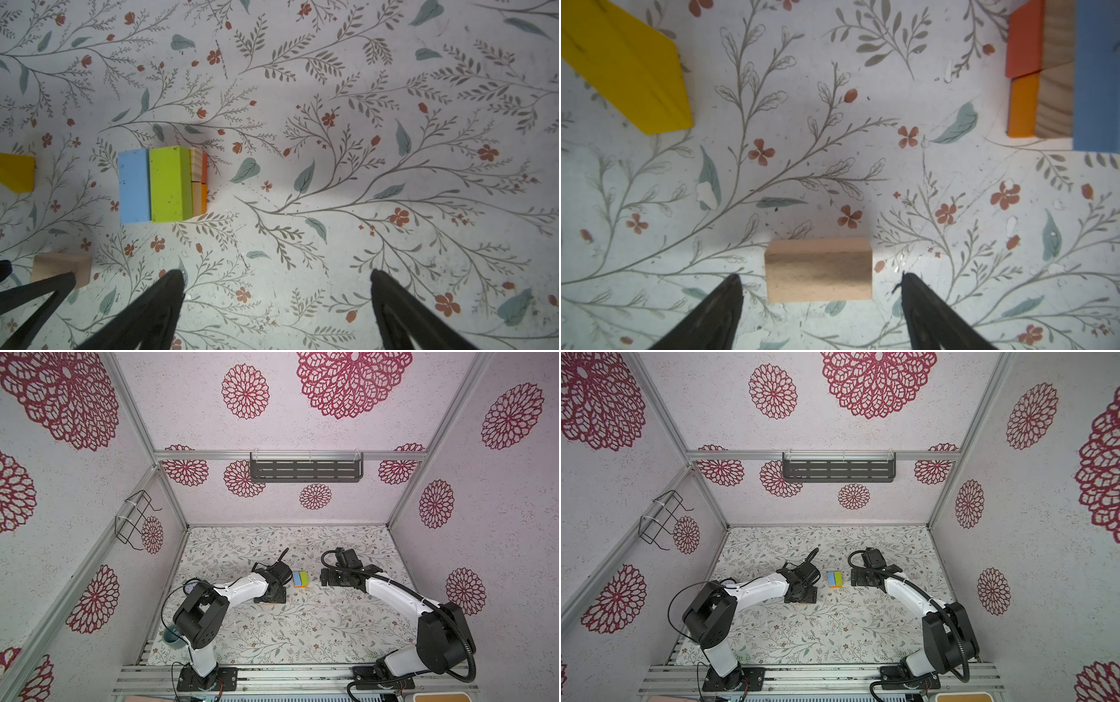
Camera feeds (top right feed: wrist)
1. If you want to line up with the yellow block at (624, 66), is it a left or a right move?
[A] right [B] left
B
2. Tell me how far the end effector's fingertips are from the tan block at (818, 270). Report lengths in millimeters.
12 mm
3. How far should I advance the hand so its fingertips are level with the yellow block at (624, 66)?
[A] 31 mm [B] 15 mm
A
